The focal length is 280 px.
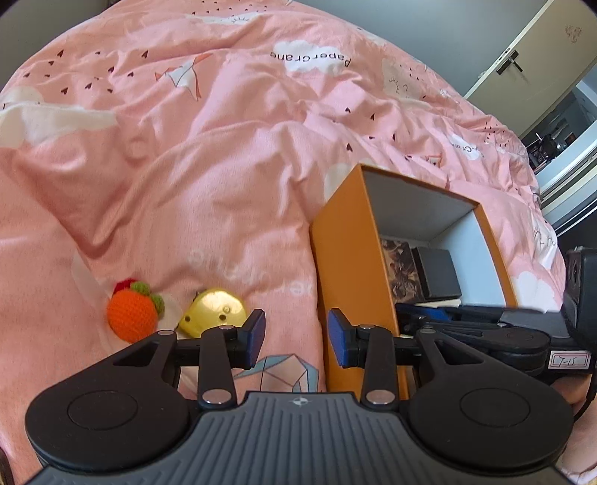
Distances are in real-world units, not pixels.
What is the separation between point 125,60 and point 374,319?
1.671 feet

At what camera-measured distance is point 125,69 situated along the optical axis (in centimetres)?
30.9

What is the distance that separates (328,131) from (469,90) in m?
1.995

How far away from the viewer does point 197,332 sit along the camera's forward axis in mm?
211

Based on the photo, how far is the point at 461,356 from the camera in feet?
0.249

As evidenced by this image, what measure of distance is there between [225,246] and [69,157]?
0.560 ft

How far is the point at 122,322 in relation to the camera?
0.569ft

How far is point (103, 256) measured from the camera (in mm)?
211

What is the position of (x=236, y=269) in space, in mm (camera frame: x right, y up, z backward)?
(-58, -19, -255)

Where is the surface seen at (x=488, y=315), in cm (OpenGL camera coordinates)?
(15.8, -5.5, -19.0)

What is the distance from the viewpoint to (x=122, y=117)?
0.809 ft

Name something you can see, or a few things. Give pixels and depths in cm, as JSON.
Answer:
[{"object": "yellow toy", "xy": [213, 309], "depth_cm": 22.5}, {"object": "pink duvet", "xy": [209, 156], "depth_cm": 27.5}, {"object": "orange crocheted fruit", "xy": [130, 315], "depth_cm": 17.7}, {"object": "orange box", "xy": [349, 261], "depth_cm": 24.7}]

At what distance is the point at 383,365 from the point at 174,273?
0.207 m

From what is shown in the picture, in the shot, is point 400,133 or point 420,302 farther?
point 400,133

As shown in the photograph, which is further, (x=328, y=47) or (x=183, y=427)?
(x=328, y=47)

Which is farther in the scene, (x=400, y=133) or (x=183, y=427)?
(x=400, y=133)

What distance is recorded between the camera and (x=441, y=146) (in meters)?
0.602

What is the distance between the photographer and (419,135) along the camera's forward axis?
537mm
